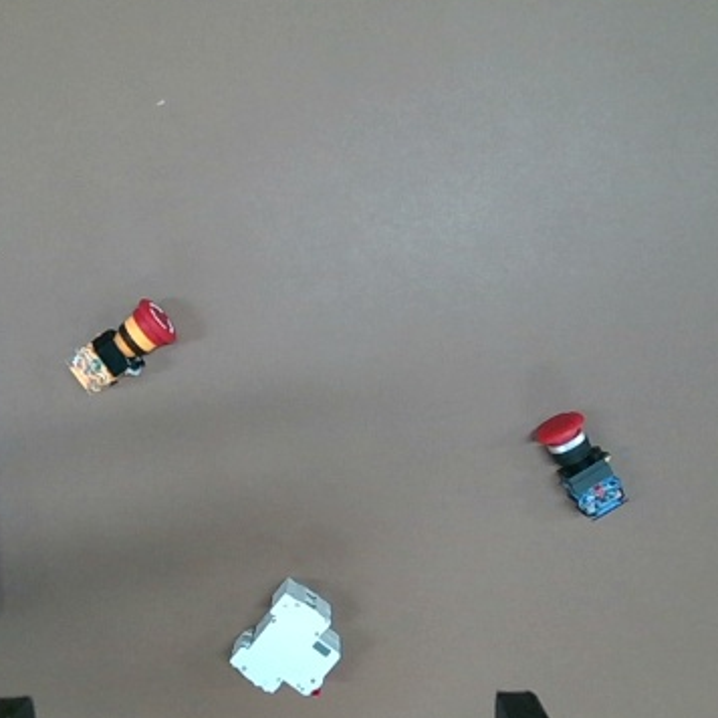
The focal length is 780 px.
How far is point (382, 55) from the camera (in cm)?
56.2
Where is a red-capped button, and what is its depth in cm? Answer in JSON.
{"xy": [581, 464], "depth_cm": 58.3}
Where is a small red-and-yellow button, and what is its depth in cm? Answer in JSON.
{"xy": [126, 343], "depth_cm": 57.3}
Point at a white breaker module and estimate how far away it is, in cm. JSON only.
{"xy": [289, 640], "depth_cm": 59.9}
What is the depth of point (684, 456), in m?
0.60
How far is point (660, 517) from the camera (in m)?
0.61
